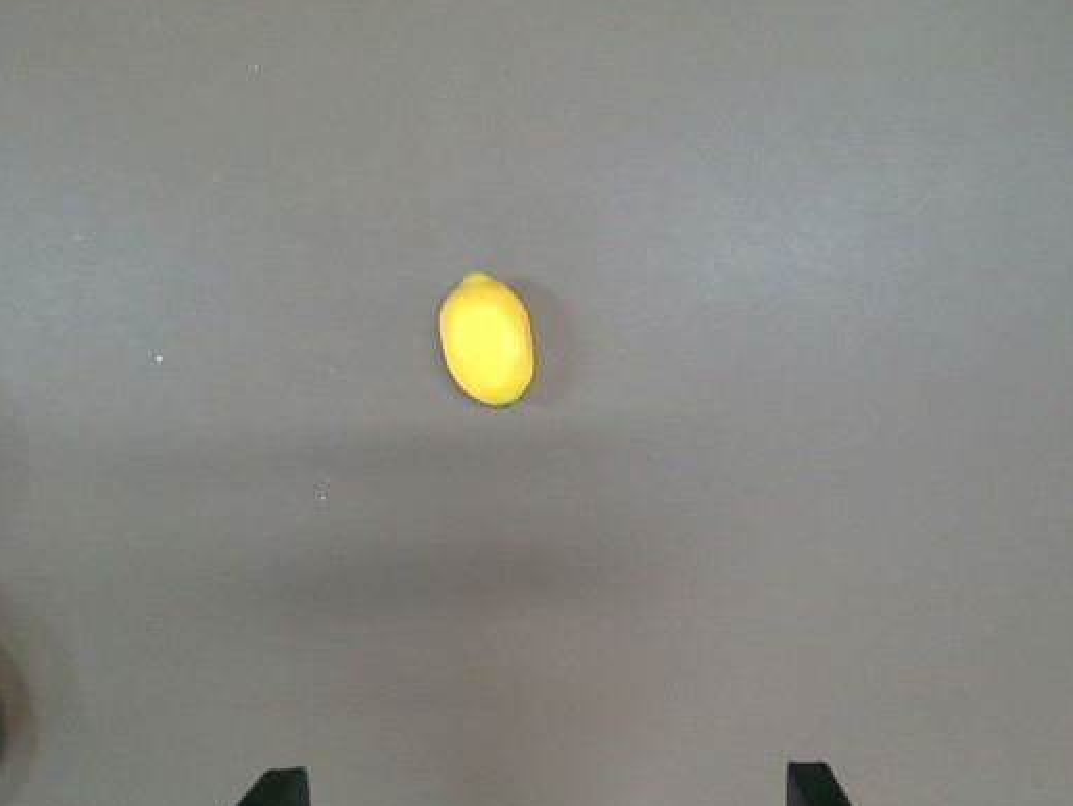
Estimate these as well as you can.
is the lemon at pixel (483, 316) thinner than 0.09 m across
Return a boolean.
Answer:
true
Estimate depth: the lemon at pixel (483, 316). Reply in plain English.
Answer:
Looking through the camera, the lemon at pixel (483, 316) is about 0.531 m away.
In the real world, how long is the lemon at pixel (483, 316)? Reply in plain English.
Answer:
The longest side of the lemon at pixel (483, 316) is approximately 0.091 m.
